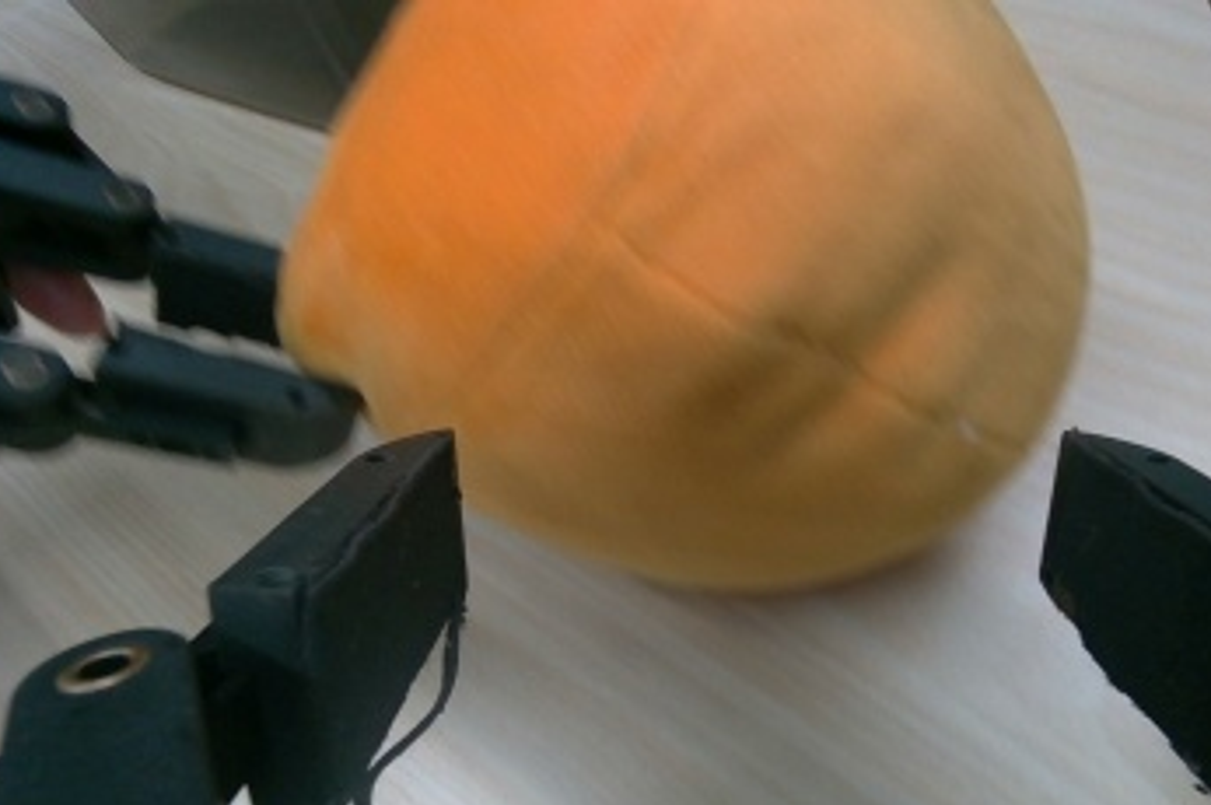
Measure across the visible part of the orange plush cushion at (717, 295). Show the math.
Actual span: about 14.2 cm
Opposite edges: (281, 295), (1083, 295)
Span in pixels = 1083 - 281 = 802 px
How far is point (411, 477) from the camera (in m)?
0.08
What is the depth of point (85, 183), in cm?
13.6
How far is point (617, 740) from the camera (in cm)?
16.6
